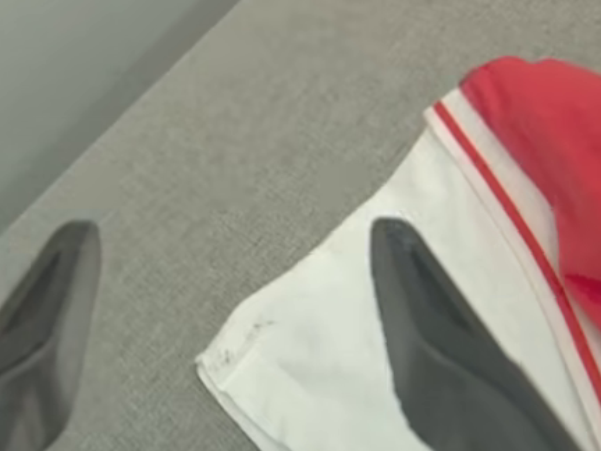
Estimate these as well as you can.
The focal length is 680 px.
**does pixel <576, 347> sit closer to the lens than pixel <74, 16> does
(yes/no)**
Yes.

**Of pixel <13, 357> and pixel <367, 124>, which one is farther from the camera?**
Pixel <367, 124>.

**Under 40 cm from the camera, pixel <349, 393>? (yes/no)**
Yes.

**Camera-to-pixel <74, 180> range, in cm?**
30.0 cm.

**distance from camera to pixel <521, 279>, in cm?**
22.7 cm.

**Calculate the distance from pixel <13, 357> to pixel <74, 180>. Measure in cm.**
24.0 cm.

